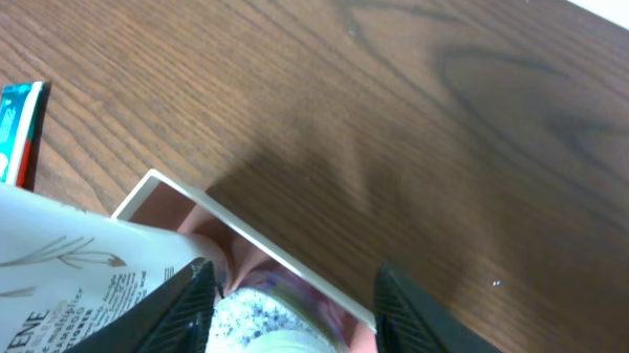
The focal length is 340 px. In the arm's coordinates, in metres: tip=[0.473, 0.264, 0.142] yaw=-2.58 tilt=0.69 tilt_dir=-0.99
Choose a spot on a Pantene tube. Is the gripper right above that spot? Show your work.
Pantene tube: pixel (61, 265)
Spot straight below the gripper: (295, 267)
Offset right in the image ≈ -0.048 m
Offset up in the image ≈ 0.006 m
Image right, in the arm's axes = (cos(yaw), sin(yaw)) = (cos(-2.58), sin(-2.58)) = (-0.846, -0.533)
Image up, in the arm's axes = (-sin(yaw), cos(yaw)) = (0.533, -0.846)
Move = offset right * image right + offset up * image up = -0.048 * (-0.846, -0.533) + 0.006 * (0.533, -0.846) = (0.044, 0.021) m
Goal = tip + move = (0.473, 0.264) + (0.044, 0.021) = (0.517, 0.285) m
Distance to move = sqrt(0.044^2 + 0.021^2) = 0.049 m
Lined up (within 0.02 m)? 0.049 >= 0.02, so no
